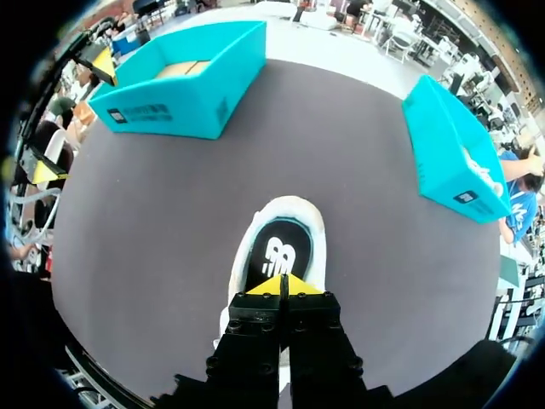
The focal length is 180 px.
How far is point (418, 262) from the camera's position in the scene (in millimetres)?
259

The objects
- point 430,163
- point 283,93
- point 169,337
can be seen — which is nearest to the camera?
point 169,337

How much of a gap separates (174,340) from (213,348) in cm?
7.0

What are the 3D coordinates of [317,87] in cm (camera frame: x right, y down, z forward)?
(7.6, -29.1, 35.2)

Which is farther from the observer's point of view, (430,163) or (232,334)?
(430,163)

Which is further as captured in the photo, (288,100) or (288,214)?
(288,100)

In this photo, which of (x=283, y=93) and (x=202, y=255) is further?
(x=283, y=93)

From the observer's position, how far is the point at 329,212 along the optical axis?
0.269 meters

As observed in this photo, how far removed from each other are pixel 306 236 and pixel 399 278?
8.82 inches

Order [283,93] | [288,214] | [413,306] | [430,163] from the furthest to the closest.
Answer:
[283,93]
[430,163]
[413,306]
[288,214]

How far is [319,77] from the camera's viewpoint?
1.203 ft

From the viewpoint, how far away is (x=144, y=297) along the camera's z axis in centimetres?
20.4

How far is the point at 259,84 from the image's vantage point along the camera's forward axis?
1.112 ft

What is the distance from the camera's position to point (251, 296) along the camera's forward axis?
0.266 ft

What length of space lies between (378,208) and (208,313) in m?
0.320

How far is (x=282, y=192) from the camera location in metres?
0.272

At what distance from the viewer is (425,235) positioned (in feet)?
0.901

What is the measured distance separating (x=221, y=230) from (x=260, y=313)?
197 mm

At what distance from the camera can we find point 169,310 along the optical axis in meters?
0.205

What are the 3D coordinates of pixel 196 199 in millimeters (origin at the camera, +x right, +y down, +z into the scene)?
(-139, -15, 257)

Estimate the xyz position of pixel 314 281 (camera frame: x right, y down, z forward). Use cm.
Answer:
(2.7, 6.6, 15.4)

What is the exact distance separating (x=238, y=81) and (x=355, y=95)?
0.928ft

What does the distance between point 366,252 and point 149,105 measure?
436mm
